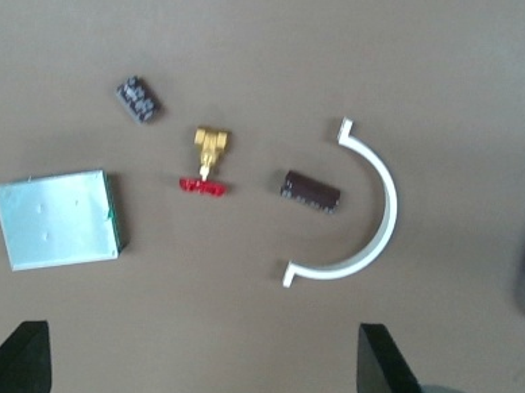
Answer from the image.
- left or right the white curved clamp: right
